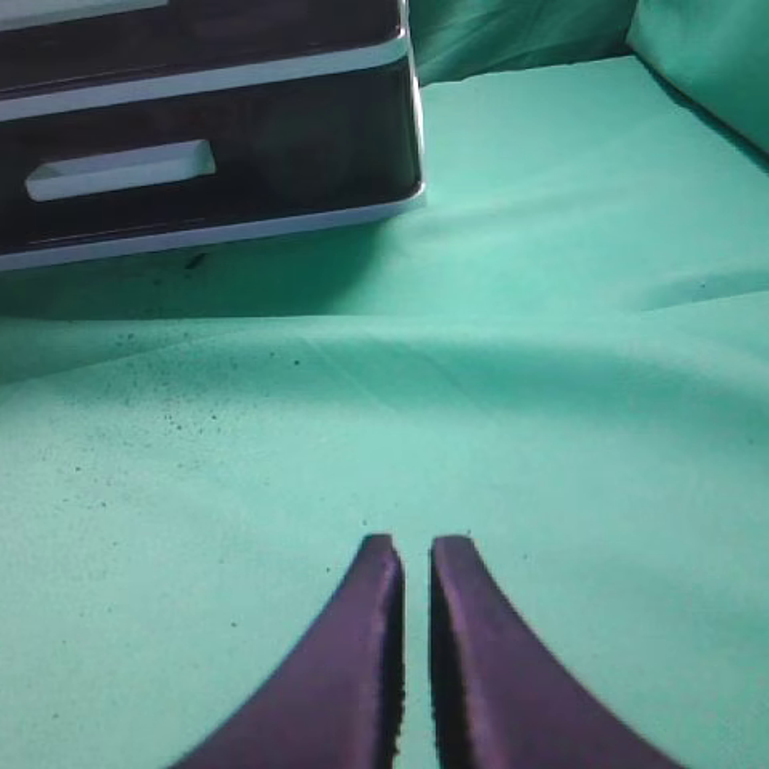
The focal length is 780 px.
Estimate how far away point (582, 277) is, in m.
0.360
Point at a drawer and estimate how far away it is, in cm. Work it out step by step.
Position in the image: (308, 152)
Edges: (149, 101), (172, 245)
Apparent size = √((172 - 149)² + (245 - 101)²) = 146 px
Actual size ≈ 7.6 cm
Depth = focal length × actual size / apparent size = 780 × 7.6 / 146 = 40.6 cm
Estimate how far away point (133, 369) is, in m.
0.341
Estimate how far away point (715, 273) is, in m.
0.349
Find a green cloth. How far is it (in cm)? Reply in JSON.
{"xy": [628, 361], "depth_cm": 30.0}
